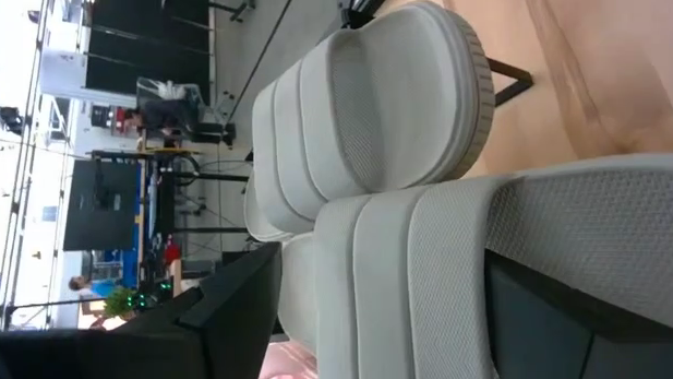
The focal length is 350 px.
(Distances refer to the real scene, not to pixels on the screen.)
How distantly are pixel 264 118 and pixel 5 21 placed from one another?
4850 mm

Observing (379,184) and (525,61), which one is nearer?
(379,184)

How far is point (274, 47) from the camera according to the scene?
323.8 cm

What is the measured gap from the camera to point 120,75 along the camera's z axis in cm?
391.3

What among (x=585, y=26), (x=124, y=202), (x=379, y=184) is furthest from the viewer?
(x=124, y=202)

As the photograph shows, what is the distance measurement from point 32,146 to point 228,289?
4643 mm

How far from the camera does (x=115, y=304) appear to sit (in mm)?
2442

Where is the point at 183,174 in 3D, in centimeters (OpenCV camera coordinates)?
(-121.0, -12.0, 281.0)

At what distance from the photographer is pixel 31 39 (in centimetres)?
358.1

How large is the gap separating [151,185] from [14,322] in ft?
4.710

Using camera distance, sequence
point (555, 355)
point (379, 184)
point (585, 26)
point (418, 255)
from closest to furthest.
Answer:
1. point (555, 355)
2. point (418, 255)
3. point (379, 184)
4. point (585, 26)

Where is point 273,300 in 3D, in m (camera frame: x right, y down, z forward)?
(-0.017, 0.030, 0.094)

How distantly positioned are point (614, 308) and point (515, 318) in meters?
0.019

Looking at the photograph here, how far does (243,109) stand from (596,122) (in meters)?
3.876

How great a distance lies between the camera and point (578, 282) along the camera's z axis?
0.091 metres

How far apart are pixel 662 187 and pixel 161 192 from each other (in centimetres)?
293.0

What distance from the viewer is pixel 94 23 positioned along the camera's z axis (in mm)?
3741

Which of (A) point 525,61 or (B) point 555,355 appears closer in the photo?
(B) point 555,355

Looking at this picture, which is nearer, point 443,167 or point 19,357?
point 19,357

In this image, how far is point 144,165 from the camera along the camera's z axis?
8.835ft

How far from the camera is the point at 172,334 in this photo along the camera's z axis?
2.11 inches

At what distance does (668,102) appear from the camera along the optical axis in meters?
0.209

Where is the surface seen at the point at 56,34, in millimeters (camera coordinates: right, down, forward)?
(-2898, -1601, 3676)
